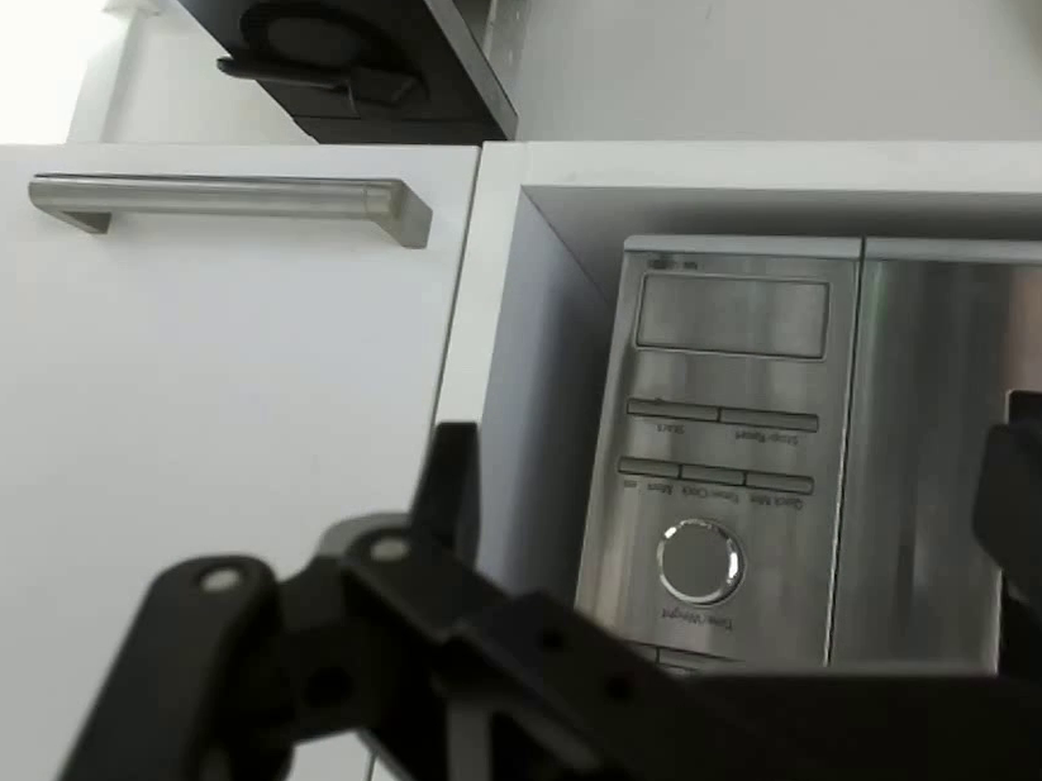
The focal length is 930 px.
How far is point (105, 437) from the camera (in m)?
0.389
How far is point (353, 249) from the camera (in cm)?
38.0
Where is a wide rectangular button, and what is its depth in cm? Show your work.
Location: (771, 481)
Edges: (745, 479), (814, 485)
Size in the image = √((814 − 745)² + (485 − 479)²) = 69 px
Real size ≈ 2.3 cm
Distance = focal length × real size / size in the image = 930 × 2.3 / 69 = 31.0 cm
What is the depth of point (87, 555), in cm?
37.7
